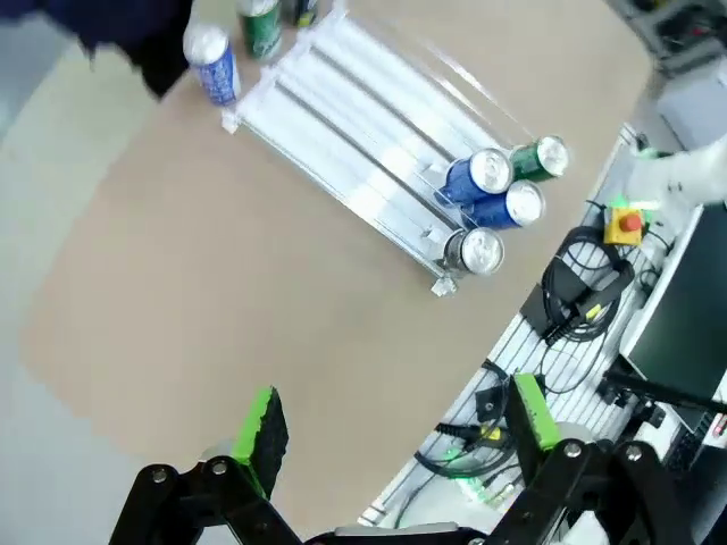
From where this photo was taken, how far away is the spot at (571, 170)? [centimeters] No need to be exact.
60cm
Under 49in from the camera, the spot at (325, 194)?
Yes
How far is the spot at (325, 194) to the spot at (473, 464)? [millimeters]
566mm
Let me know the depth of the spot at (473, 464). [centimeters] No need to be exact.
72cm
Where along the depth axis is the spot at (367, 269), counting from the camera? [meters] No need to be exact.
0.55m
